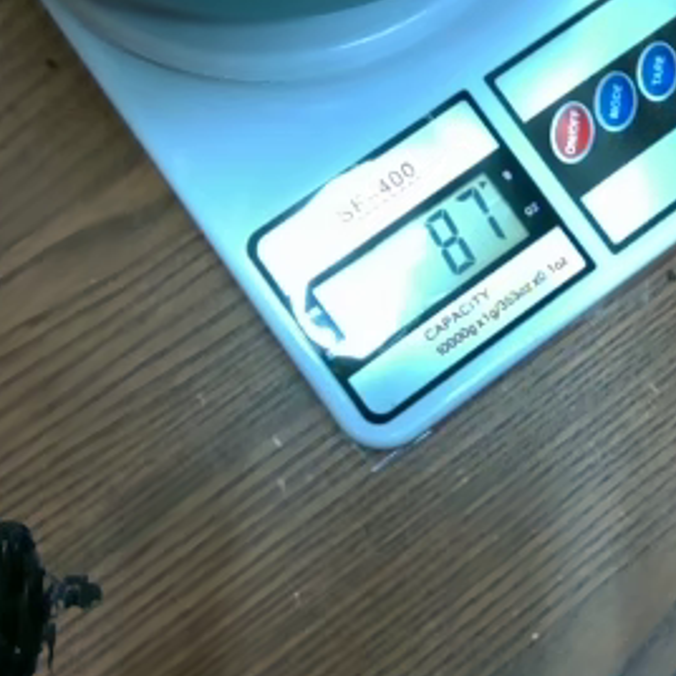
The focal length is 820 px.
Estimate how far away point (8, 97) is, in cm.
22.7
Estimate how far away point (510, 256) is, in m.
0.203
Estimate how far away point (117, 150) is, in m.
0.224
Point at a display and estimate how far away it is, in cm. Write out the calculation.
Pixel: (437, 250)
Edge pixels: (333, 326), (506, 199)
Apparent size = √((506 - 333)² + (326 - 199)²) = 215 px
Real size ≈ 5.3 cm
Distance = focal length · real size / apparent size = 820 · 5.3 / 215 = 20.2 cm
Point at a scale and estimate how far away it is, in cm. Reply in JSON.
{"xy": [437, 152], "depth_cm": 20.5}
